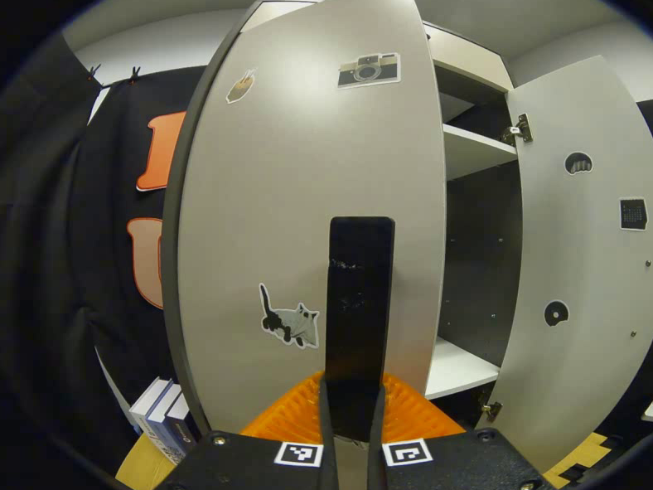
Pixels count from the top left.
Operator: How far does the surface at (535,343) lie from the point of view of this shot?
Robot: About 10.2 inches.
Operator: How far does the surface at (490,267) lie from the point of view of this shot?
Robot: About 16.4 inches.
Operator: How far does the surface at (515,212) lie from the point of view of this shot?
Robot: About 13.4 inches.
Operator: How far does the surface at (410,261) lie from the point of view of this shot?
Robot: About 5.4 inches.
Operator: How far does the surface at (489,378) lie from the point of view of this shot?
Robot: About 12.1 inches.
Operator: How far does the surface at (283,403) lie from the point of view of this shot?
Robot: About 3.9 inches.
